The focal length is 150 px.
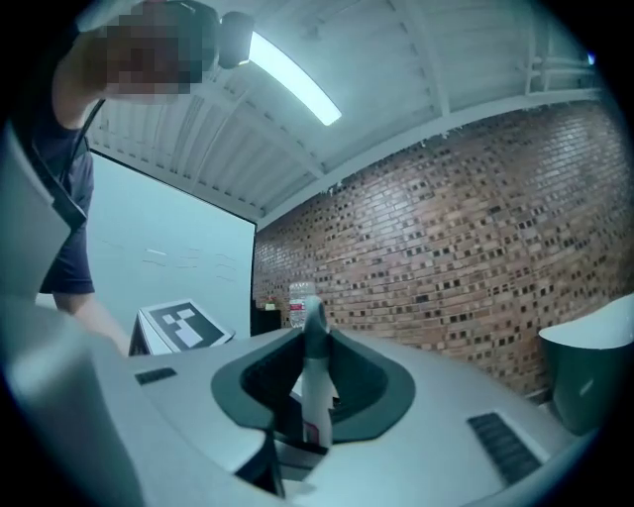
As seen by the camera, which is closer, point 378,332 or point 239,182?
point 378,332

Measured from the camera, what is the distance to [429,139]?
104.5 cm

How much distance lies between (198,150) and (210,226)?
155.2 cm

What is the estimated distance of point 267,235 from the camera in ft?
7.903

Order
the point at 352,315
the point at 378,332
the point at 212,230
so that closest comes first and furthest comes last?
1. the point at 212,230
2. the point at 378,332
3. the point at 352,315

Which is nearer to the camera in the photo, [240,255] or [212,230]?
[212,230]

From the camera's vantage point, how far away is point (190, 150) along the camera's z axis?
1342 millimetres

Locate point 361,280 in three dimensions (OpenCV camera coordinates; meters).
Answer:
(0.393, 0.258, 1.246)

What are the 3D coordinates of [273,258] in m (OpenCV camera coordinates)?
(-0.612, 0.118, 2.146)

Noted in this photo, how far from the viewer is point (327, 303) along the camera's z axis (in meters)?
1.405

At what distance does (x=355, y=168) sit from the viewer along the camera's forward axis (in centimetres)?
156.0

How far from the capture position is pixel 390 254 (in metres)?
1.132

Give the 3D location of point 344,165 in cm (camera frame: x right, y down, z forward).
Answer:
(35.3, -105.0, 167.9)

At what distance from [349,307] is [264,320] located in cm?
102.2

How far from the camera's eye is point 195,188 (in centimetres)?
187.1

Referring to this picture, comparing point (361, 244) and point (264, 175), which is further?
point (264, 175)

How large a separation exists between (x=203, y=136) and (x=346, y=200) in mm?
1852

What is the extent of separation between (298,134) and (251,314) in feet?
6.115

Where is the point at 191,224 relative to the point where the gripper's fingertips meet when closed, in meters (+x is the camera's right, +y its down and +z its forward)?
(-0.672, -0.199, 0.568)

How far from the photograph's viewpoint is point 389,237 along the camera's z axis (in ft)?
3.835

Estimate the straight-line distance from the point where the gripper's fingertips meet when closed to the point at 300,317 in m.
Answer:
1.205

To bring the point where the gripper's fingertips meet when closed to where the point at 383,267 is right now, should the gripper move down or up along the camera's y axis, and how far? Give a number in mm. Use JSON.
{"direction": "down", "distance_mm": 85}

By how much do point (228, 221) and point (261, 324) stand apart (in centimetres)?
125.2

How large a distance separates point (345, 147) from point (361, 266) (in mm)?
1507

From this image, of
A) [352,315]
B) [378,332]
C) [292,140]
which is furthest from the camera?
[292,140]

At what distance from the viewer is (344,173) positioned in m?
1.649

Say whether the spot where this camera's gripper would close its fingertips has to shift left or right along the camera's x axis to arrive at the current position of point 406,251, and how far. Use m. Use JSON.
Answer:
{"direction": "right", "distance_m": 0.716}
